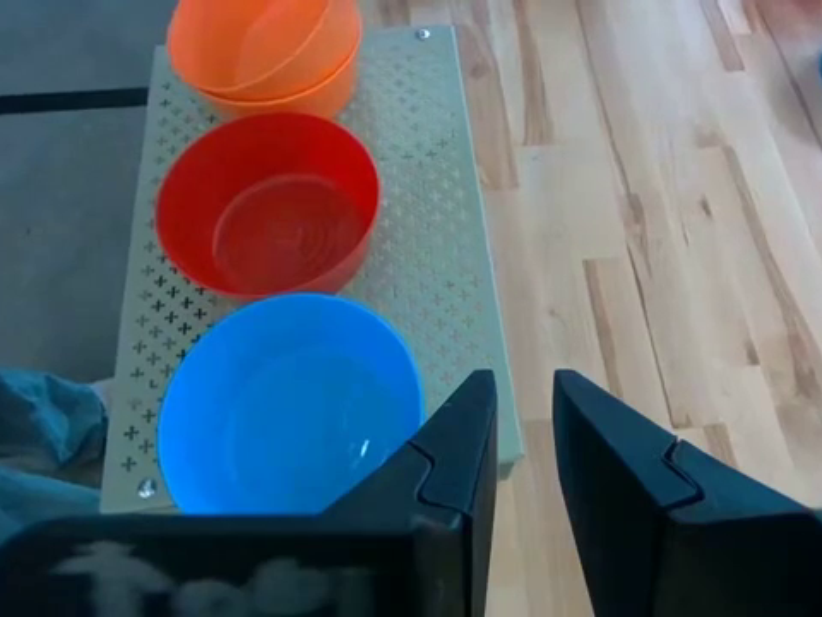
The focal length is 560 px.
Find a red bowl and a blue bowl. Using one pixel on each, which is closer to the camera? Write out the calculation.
Red bowl: pixel (268, 211), depth ≈ 34.4 cm
Blue bowl: pixel (293, 403), depth ≈ 29.0 cm
Comparison: 29.0 < 34.4
Closer to the camera: blue bowl
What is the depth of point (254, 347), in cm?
28.1
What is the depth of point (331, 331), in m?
0.284
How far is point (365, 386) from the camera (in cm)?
28.5
